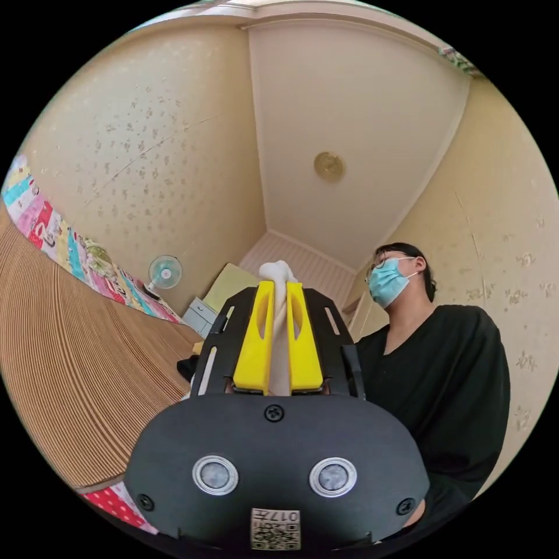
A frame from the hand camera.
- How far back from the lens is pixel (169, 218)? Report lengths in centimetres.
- Looks like 190.7 centimetres.
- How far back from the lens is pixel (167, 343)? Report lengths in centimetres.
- Looks like 106.9 centimetres.
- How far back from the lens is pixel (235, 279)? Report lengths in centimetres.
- Looks like 362.0 centimetres.
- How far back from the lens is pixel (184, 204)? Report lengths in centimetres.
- Looks like 203.2 centimetres.
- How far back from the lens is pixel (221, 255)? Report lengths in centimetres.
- Looks like 349.2 centimetres.
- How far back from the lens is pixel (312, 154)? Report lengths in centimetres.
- Looks like 227.1 centimetres.
